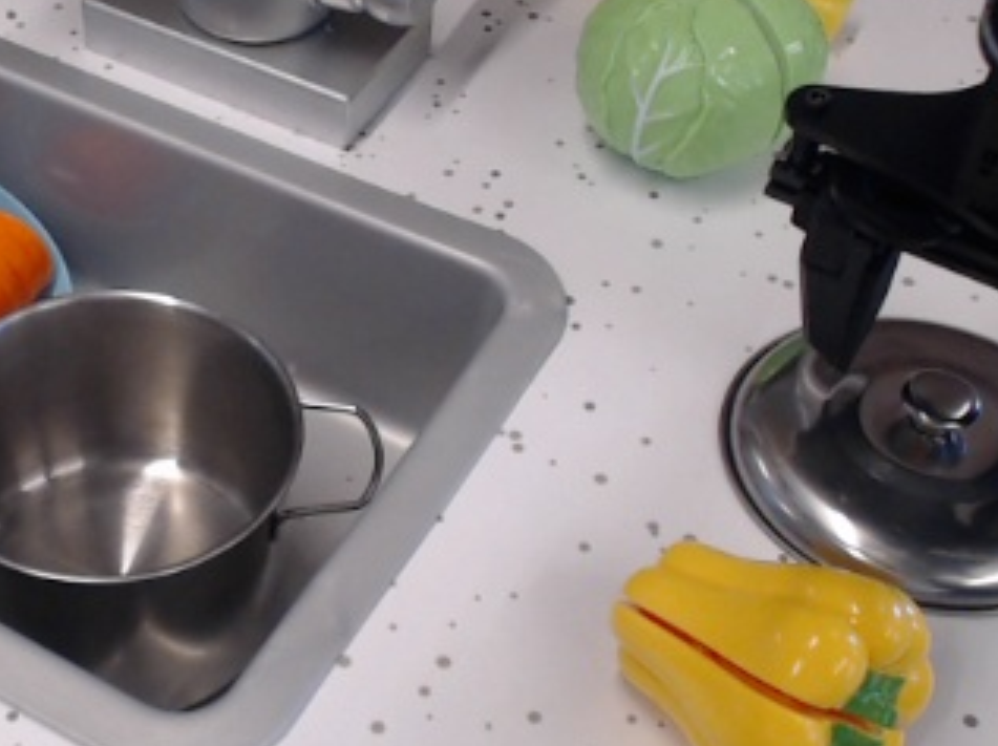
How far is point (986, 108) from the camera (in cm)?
36.7
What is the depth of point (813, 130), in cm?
40.4
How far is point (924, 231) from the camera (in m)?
0.41
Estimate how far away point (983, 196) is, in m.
0.38
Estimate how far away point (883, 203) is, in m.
0.41
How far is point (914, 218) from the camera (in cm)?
40.9
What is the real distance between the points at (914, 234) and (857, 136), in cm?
2.8
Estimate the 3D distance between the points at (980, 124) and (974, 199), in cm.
2.1
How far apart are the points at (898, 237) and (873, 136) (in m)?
0.03
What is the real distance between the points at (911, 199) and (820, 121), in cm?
2.9
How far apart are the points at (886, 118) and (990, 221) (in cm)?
3.2
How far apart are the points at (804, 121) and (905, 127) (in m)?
0.02
